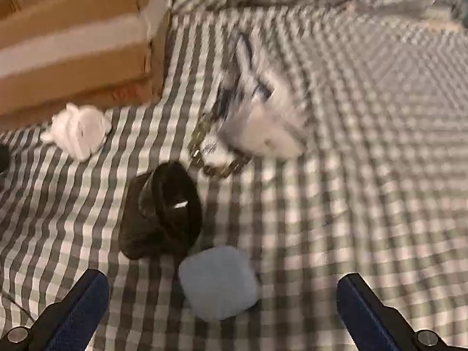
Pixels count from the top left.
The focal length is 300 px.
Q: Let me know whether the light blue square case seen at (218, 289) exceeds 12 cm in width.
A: No
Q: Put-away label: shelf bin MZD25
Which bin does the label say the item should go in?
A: The label says it should go in shelf bin MZD25.
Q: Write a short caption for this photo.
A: A robot gripper hovers over small items scattered on a checked cloth.
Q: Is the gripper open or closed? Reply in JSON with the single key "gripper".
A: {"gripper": "open"}
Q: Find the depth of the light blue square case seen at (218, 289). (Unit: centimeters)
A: 18.6 cm
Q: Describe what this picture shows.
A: Several small objects, including a dark rolled item, a pale blue rounded square, a white flower-like piece and a whitish bag or cloth with a beaded loop by it, lie on checked fabric near a cardboard box, with two gripper fingertips at the bottom.
